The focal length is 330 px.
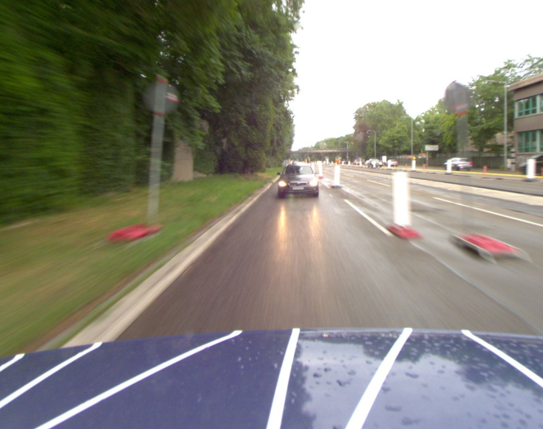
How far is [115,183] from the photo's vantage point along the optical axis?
1139 centimetres

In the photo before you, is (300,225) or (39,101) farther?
(300,225)

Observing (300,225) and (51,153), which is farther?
(300,225)

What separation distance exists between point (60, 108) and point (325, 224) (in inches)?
262

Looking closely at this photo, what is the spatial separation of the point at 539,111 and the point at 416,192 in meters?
29.5

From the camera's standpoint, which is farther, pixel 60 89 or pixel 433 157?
pixel 433 157

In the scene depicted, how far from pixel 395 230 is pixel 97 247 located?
5509 millimetres

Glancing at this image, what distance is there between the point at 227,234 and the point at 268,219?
2.07 m

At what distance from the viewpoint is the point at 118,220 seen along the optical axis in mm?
7983

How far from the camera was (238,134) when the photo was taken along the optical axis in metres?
28.4

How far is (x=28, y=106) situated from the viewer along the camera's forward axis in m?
6.05

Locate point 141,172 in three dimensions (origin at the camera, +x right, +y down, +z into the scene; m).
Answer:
(-5.43, -1.84, 14.34)

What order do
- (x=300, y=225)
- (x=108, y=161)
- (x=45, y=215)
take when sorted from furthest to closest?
(x=108, y=161), (x=300, y=225), (x=45, y=215)

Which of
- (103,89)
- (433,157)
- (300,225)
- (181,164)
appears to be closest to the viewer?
(300,225)

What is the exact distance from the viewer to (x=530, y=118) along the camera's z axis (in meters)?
34.4

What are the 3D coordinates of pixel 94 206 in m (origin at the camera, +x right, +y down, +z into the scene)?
(-4.40, -0.26, 8.78)

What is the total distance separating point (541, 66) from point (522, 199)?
3651 cm

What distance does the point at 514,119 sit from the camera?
38136 mm

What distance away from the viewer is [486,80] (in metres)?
40.4

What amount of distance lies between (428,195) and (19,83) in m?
14.7

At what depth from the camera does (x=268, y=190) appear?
1848 centimetres

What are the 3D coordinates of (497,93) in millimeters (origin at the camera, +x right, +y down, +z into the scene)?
(27376, -14469, 36148)

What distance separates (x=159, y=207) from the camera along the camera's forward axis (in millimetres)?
9676
